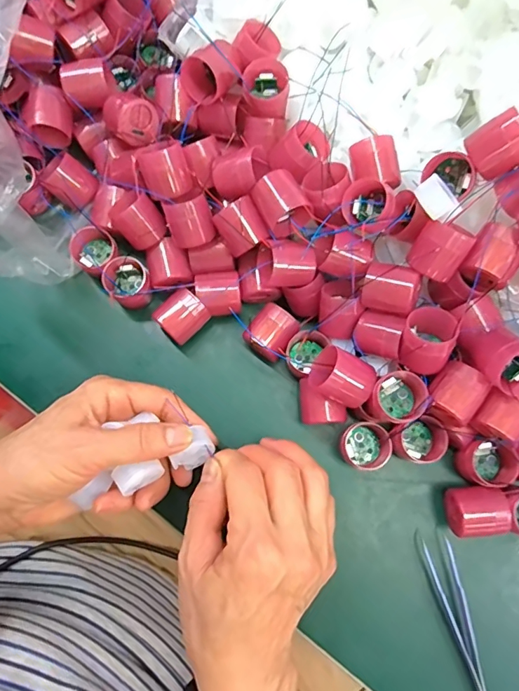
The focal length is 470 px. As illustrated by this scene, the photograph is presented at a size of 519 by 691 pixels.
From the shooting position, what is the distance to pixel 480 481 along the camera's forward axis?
29.8 cm

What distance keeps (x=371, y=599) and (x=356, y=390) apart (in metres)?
0.14

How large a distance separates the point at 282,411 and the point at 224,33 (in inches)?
10.21

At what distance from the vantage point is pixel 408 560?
303 millimetres

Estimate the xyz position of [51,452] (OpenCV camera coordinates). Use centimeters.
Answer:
(-10.7, 5.5, 23.9)

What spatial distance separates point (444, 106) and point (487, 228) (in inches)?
4.30

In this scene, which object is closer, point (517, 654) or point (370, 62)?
point (517, 654)

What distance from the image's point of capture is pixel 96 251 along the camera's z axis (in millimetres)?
337

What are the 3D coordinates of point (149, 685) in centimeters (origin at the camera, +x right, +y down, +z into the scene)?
(-7.2, 22.5, 30.8)

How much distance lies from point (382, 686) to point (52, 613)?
0.23 m

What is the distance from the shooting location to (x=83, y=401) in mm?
265

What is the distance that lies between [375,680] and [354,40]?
428 millimetres

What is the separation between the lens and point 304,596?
0.791ft

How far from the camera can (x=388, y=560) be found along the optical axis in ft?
0.99

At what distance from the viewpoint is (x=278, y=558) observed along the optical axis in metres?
0.23

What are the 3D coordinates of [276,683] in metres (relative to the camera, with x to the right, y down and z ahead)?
(0.009, 0.176, 0.243)

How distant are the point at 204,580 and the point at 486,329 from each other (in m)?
0.21

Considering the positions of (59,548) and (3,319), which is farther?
(59,548)

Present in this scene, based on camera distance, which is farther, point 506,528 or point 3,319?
point 3,319

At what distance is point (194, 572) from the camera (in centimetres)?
24.0

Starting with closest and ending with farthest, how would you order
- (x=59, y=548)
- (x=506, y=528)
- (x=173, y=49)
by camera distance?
(x=506, y=528) < (x=173, y=49) < (x=59, y=548)

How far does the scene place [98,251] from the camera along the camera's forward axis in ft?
1.11

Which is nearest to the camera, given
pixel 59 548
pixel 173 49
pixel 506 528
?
pixel 506 528
